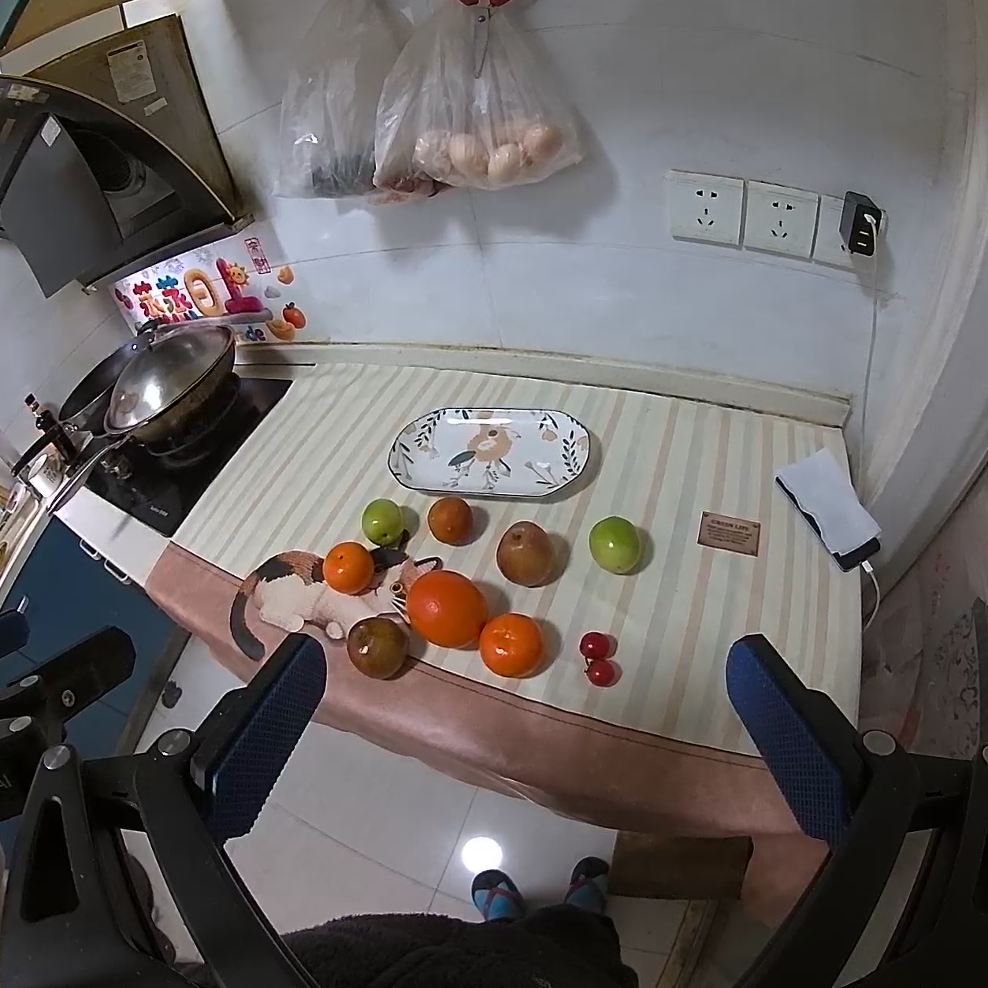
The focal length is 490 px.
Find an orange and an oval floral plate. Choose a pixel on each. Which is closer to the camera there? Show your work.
Orange: pixel (447, 609), depth: about 46.4 cm
Oval floral plate: pixel (481, 452), depth: about 66.8 cm
Depths: 46.4 < 66.8
Answer: orange
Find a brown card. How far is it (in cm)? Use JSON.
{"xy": [718, 530], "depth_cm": 54.6}
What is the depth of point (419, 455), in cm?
68.1
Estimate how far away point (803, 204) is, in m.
0.412
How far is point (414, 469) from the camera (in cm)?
66.2
